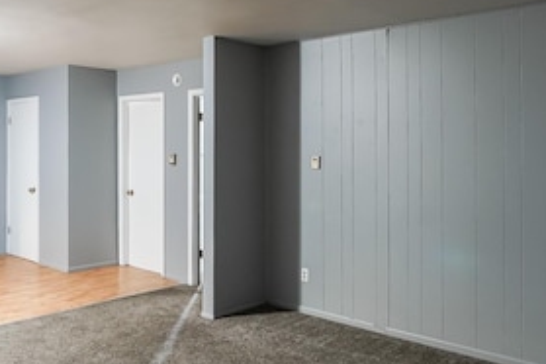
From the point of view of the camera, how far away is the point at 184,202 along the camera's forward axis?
6.02 meters

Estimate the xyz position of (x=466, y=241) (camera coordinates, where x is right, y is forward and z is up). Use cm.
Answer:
(127, 435, -39)

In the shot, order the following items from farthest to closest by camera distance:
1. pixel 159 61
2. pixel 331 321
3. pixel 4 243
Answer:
1. pixel 4 243
2. pixel 159 61
3. pixel 331 321

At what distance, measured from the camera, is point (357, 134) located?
480 cm

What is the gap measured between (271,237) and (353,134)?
1.24 metres

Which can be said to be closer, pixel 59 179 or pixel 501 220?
pixel 501 220

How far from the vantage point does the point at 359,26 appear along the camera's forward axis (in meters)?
4.53

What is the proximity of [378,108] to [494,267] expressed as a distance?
136cm

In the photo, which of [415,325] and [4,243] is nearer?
[415,325]

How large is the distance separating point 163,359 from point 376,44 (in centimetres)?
280

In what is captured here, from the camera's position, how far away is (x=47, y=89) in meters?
6.38

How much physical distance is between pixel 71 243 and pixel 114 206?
706 mm

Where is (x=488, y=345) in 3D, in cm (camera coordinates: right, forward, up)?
(137, 432, -106)

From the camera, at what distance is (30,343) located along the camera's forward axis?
4.07m

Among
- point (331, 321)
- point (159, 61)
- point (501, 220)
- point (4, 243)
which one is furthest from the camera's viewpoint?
point (4, 243)

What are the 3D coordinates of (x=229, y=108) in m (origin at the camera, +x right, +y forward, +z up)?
(-0.39, 5.01, 0.64)

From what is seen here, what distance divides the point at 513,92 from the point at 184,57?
120 inches

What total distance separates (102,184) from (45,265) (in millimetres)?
1153

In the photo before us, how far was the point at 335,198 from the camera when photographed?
4965mm

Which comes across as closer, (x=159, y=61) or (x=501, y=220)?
(x=501, y=220)

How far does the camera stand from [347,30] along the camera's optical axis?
467 cm

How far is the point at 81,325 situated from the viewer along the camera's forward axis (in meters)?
4.51

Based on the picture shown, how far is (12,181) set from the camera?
698cm
